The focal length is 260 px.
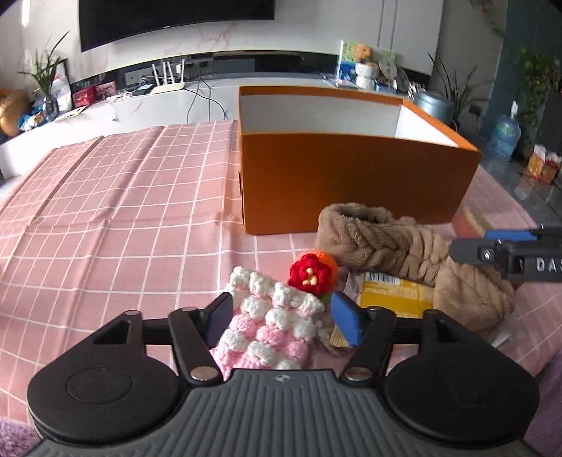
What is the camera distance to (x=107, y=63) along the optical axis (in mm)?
1135

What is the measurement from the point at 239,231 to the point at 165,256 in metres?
0.085

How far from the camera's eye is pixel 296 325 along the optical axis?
0.577 ft

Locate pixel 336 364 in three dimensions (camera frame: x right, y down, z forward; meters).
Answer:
(0.043, 0.101, 0.185)

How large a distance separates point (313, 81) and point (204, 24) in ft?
2.532

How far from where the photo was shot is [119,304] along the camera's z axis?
209 mm

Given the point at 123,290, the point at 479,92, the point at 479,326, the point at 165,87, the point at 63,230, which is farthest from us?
the point at 479,92

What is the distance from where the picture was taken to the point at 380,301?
7.95 inches

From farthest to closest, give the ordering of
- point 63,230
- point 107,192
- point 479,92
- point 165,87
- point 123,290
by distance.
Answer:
1. point 479,92
2. point 165,87
3. point 107,192
4. point 63,230
5. point 123,290

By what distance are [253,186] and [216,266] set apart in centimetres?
8.6

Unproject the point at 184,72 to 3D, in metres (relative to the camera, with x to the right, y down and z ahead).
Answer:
(-0.594, -0.991, 1.280)

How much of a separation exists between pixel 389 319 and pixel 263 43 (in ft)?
5.518

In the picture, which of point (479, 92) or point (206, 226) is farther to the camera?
point (479, 92)

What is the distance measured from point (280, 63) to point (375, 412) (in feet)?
5.714

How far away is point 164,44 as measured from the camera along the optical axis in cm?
115.5

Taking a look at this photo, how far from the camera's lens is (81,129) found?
1.177m

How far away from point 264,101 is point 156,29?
1344 mm

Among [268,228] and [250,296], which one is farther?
[268,228]

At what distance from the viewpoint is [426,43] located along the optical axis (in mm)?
1253

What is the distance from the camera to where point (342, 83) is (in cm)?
139.4

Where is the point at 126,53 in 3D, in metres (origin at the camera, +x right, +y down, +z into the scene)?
(-0.987, -1.149, 1.130)

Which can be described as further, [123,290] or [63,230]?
[63,230]

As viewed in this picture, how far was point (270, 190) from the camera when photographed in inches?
9.73
